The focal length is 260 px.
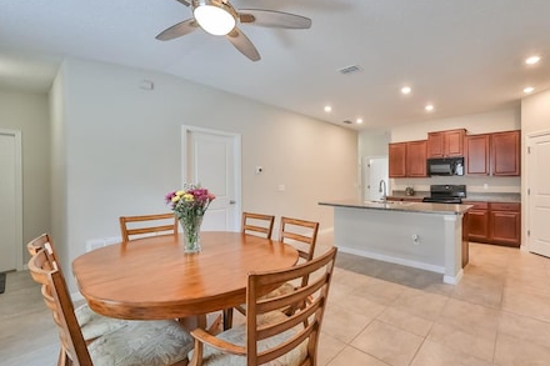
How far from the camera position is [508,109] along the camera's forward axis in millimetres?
4212

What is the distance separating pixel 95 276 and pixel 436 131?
5925mm

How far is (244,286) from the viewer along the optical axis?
4.28 feet

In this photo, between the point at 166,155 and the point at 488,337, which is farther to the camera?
the point at 166,155

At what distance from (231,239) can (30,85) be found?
3966 mm

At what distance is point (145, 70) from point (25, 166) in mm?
2440

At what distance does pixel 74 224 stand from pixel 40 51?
1839 mm

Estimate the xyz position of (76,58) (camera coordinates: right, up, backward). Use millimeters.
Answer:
(-2067, 1373, -3361)

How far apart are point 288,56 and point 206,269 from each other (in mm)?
2495

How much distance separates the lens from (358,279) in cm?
313

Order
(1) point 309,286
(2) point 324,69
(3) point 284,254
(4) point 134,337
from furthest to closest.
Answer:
(2) point 324,69
(3) point 284,254
(4) point 134,337
(1) point 309,286

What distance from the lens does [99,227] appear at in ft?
11.3

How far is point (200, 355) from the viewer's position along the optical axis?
1.26 meters

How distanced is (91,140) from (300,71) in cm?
254

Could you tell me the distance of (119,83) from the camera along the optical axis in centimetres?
356

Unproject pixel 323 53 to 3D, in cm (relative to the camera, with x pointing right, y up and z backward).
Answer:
(59, 145, -286)

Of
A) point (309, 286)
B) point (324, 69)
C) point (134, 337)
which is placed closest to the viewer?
point (309, 286)

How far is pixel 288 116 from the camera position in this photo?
5272 mm

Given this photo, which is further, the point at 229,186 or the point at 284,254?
the point at 229,186

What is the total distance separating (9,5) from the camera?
8.20ft

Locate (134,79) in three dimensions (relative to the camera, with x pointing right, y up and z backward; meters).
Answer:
(-1.63, 1.28, -3.63)

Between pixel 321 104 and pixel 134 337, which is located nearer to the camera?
pixel 134 337

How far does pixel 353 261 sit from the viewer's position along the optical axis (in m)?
3.78
